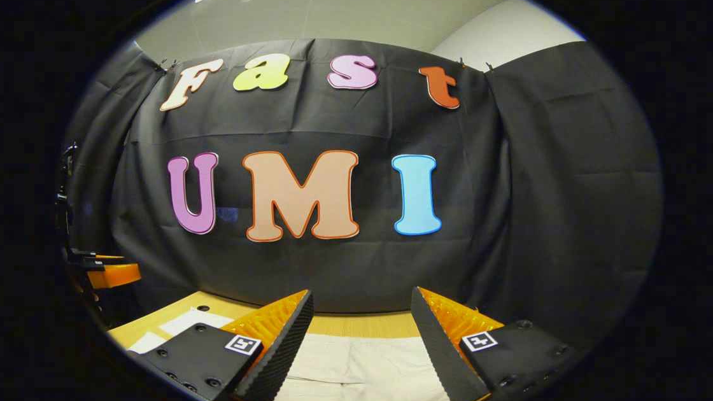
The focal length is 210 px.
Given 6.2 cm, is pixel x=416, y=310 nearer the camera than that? no
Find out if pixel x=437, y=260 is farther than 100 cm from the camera no
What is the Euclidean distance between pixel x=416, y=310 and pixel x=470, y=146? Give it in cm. roughly 76.8 cm
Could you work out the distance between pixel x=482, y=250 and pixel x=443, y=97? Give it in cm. Approximately 71.3 cm.
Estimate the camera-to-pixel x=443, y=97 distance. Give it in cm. 69.3 cm from the camera.
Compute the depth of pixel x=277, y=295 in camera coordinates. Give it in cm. 59.2 cm or so.
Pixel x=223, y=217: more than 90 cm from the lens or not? no
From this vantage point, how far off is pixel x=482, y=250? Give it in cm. Roughly 62.9 cm from the viewpoint.
